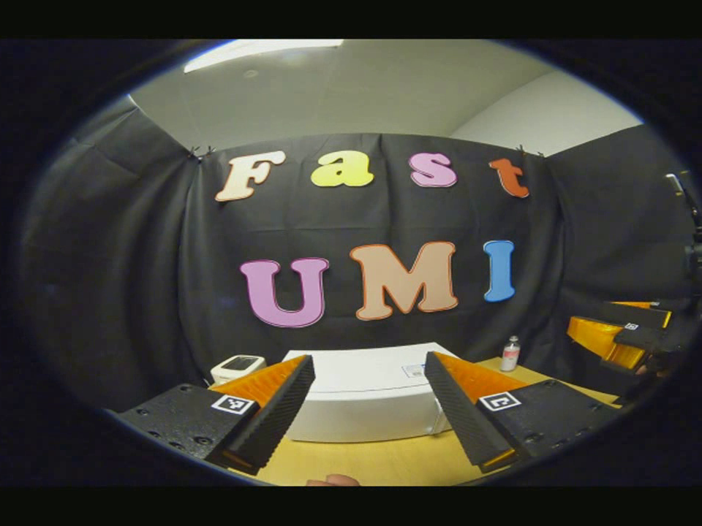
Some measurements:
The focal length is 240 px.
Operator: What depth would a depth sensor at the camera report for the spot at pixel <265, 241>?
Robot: 748 mm
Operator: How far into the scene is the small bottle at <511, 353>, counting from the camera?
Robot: 603 mm
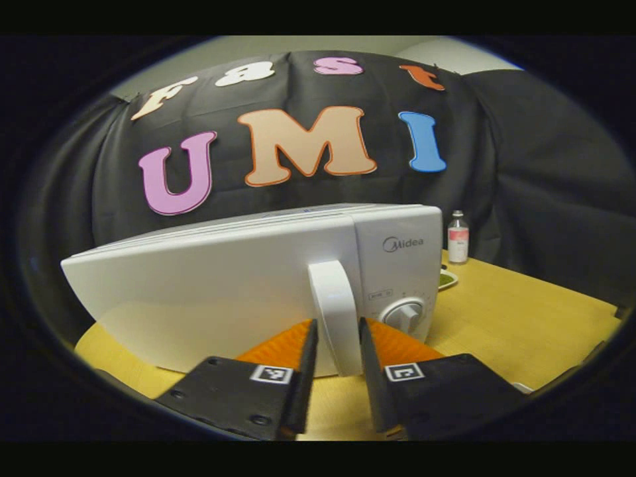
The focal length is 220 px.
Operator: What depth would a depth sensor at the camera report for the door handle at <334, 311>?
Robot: 118 mm
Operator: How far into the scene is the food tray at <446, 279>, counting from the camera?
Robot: 408 mm
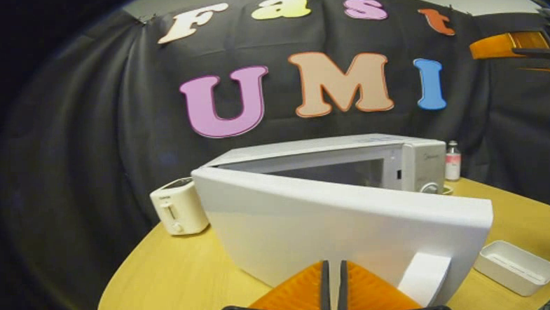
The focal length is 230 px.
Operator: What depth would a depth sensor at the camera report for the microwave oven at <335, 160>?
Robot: 331 mm
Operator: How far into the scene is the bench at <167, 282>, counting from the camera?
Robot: 348 mm
